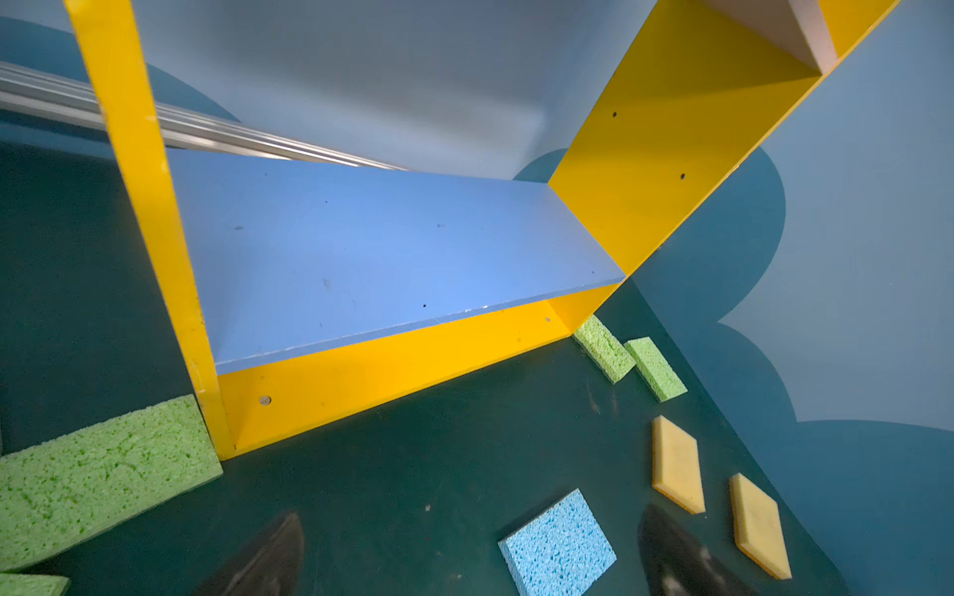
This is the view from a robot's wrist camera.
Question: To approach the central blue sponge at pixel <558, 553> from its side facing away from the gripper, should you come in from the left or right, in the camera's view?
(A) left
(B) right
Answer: B

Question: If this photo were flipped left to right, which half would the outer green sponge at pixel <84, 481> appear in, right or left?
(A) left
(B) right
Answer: B

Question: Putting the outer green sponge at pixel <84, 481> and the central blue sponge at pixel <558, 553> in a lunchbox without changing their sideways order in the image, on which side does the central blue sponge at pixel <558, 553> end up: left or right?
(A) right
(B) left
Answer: A

